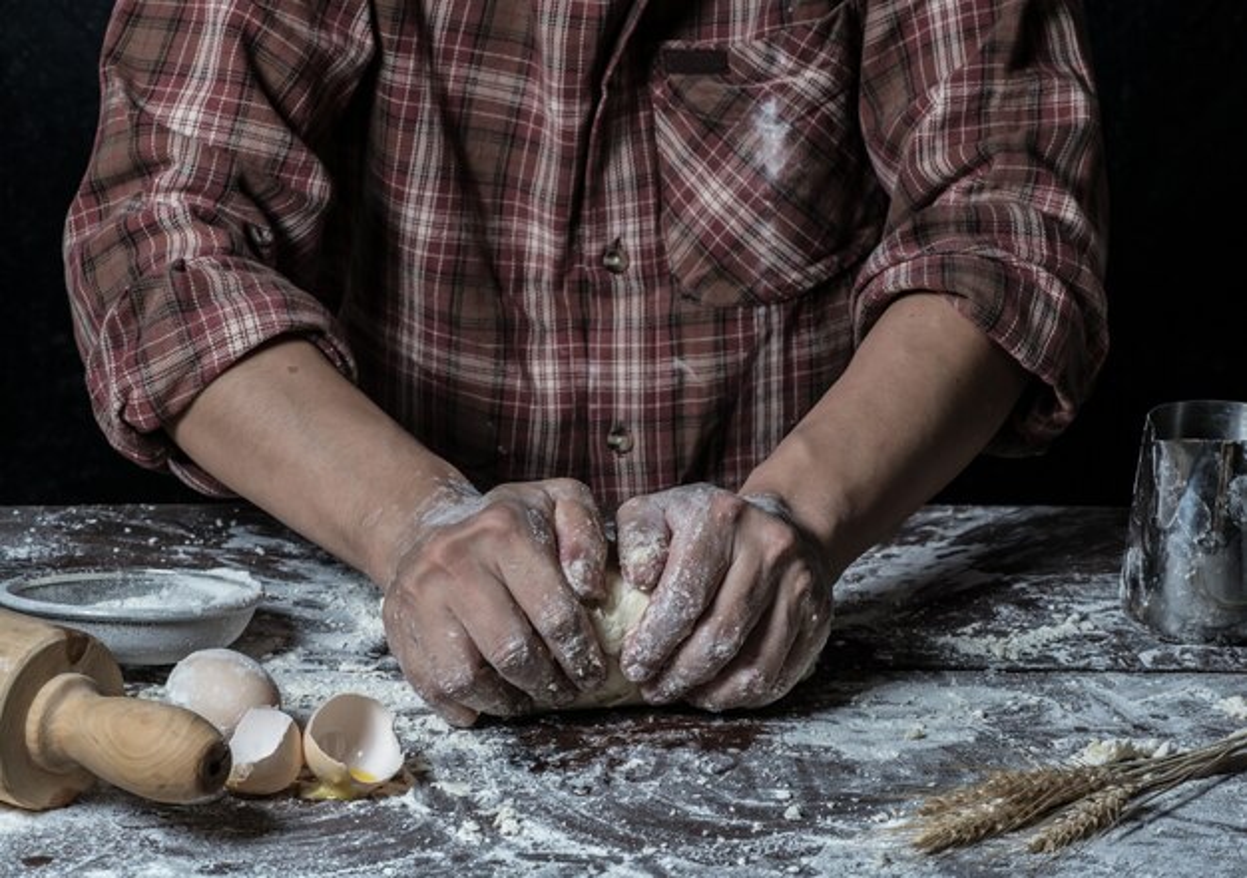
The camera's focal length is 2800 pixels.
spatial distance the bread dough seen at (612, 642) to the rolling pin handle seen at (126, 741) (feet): 1
